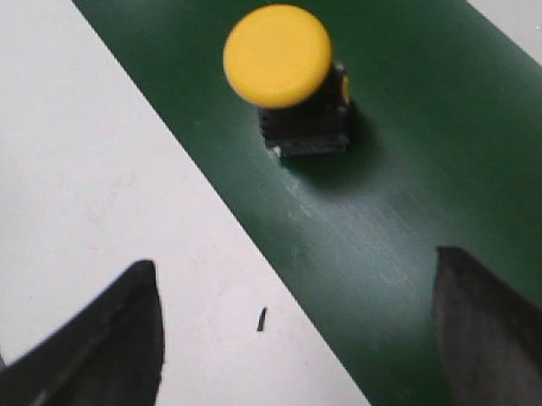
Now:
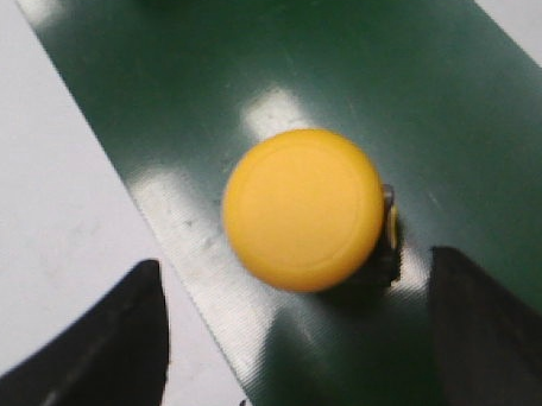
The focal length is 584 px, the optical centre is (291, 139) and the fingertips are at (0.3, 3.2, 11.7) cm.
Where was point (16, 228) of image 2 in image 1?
[63, 184]
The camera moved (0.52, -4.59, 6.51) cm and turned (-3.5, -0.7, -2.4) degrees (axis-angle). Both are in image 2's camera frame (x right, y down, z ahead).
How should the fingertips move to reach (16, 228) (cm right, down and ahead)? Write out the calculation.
Match in image 1: (63, 184)
Lens distortion: small
Without the rotation = (63, 184) rotated by (3.5, 0.7, 2.4) degrees = (71, 139)
Shift in y = 139 - 228 = -89 px
Pixels from centre = 139 - 139 = 0 px
Depth = (focal length * move down - pixels from centre * move ahead) / shift = (584 * (-4.59) - 0 * 6.51) / (-89) = (-2680.56 - 0) / (-89) = -2680.56 / (-89) = 30.1 cm
Right of the camera ≈ -14.0 cm
Down from the camera ≈ 4.5 cm
From the fingertips = (right, down, depth) - fingertips = (-14.0, 4.5, 30.1) - (0.3, 3.2, 11.7) = (-14.3, 1.3, 18.4) cm
If I closed now, would that point be between the fingertips? no
